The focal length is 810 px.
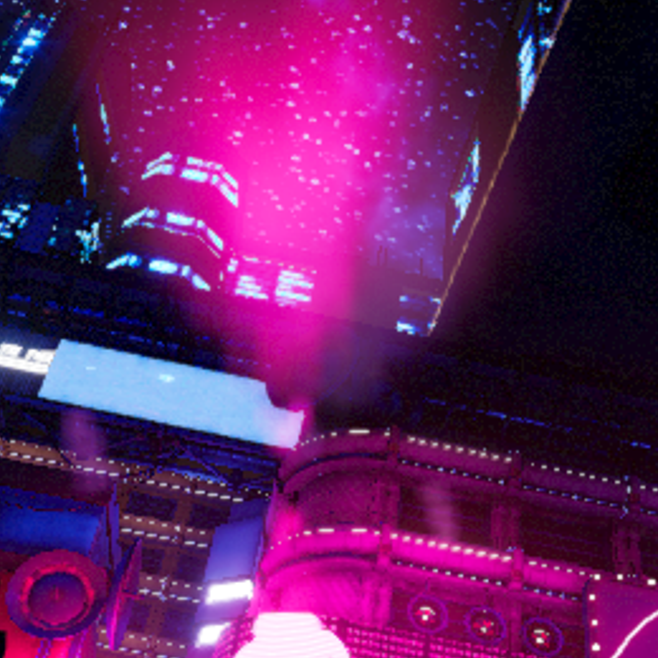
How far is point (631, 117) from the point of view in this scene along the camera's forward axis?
5722cm

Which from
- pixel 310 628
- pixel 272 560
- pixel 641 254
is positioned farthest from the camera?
pixel 641 254

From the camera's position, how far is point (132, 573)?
123 ft

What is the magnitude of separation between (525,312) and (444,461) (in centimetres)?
3923

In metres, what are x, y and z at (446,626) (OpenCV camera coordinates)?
(4.21, 10.72, 27.71)

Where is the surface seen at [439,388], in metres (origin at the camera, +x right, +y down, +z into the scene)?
(5.82, 3.53, 43.90)

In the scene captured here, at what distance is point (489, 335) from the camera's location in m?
72.6

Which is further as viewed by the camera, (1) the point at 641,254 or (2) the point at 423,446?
(1) the point at 641,254

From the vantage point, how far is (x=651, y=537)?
1302 inches

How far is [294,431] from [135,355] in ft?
30.2

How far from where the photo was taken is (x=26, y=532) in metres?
36.0

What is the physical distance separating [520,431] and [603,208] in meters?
23.5

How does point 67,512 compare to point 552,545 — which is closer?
point 552,545

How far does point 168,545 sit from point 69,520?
23.6 meters

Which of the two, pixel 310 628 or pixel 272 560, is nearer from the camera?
pixel 310 628

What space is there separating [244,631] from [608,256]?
156 feet

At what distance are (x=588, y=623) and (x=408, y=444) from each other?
9656 millimetres

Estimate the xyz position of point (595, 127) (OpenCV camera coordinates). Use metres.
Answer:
(17.58, -12.57, 58.53)

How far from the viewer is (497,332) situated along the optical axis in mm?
71931

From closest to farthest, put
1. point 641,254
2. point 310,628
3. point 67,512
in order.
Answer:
1. point 310,628
2. point 67,512
3. point 641,254

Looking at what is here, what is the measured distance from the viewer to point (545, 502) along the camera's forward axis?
108 ft

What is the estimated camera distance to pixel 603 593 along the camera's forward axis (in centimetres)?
2856

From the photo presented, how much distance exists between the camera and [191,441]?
1582 inches
